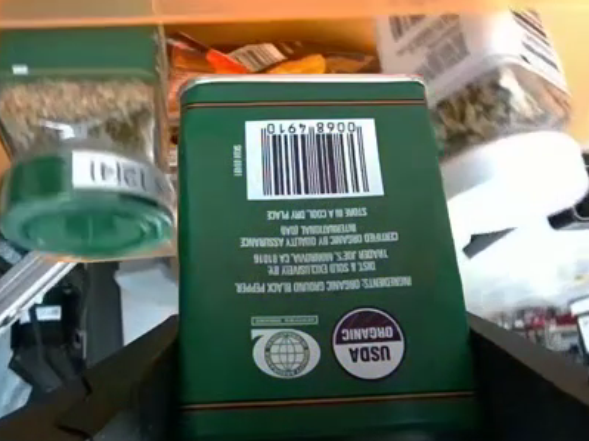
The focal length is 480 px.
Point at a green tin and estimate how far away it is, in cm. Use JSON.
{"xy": [326, 370], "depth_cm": 8.5}
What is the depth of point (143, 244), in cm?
14.0
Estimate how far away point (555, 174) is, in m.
0.132
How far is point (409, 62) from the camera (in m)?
0.150
